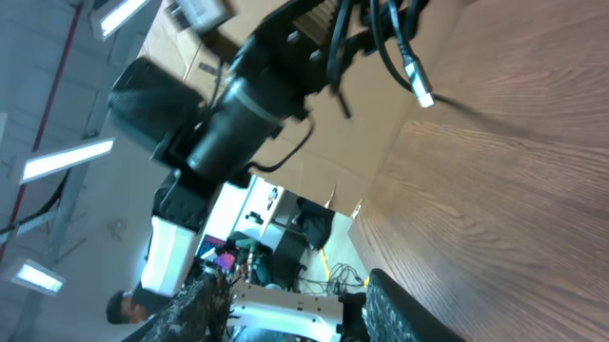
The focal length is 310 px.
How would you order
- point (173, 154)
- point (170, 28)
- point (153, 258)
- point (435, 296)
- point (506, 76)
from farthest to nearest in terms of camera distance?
point (170, 28), point (506, 76), point (435, 296), point (153, 258), point (173, 154)

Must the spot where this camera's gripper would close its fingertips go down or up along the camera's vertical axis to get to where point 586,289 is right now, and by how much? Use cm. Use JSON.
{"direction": "down", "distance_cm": 9.8}

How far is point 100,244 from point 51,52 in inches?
83.44

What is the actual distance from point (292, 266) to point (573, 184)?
133.37 inches

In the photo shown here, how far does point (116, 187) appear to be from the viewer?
3464 millimetres

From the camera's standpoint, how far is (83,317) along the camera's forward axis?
12.265 feet

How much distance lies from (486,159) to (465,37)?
43.8 cm

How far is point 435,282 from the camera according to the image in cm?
55.9

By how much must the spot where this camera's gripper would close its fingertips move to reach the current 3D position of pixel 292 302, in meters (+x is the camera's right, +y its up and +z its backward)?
(-0.014, -0.168, -0.374)

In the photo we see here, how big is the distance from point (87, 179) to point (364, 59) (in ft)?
11.846

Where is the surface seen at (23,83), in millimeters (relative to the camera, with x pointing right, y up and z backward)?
(-2692, 835, -2969)

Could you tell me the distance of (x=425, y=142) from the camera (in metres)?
0.798

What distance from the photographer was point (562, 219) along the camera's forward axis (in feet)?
1.291

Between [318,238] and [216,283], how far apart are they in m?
3.229

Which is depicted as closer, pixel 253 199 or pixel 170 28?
pixel 170 28

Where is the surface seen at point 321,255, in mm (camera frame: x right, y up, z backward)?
(203, -893, -3218)

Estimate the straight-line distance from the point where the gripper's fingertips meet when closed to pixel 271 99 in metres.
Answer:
0.158

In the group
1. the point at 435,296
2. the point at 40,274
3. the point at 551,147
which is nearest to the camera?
the point at 551,147

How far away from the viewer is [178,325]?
6.0 centimetres

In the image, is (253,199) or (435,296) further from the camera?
(253,199)

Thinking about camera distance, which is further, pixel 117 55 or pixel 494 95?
pixel 117 55

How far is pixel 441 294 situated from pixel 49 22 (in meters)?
3.930

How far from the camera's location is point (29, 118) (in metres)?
3.117

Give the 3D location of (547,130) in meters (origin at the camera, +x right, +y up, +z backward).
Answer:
(0.377, 0.059, -0.470)

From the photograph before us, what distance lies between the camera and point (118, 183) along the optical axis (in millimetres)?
3458

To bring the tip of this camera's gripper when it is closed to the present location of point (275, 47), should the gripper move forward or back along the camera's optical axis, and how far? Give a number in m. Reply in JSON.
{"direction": "forward", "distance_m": 0.116}

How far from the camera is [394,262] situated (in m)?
0.709
